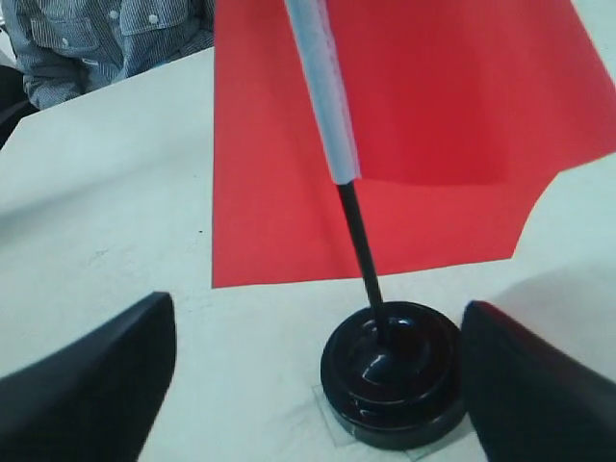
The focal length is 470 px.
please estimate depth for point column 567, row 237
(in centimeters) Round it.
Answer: 23
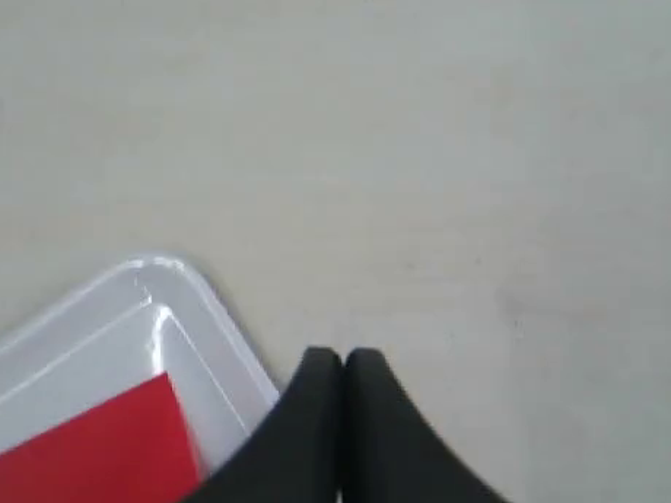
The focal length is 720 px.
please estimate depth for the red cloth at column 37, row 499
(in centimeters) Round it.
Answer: 29
